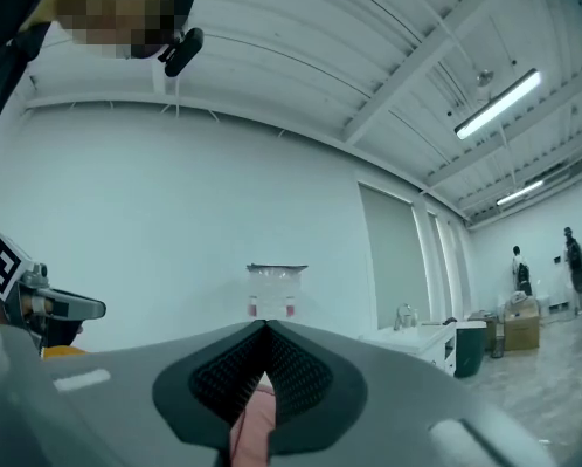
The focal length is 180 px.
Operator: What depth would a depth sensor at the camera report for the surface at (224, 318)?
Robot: 94 cm
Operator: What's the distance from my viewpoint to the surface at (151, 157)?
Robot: 107 cm
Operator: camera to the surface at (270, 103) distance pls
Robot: 148 cm
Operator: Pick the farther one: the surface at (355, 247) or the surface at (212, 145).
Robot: the surface at (355, 247)
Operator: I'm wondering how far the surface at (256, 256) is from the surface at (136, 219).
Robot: 85 cm
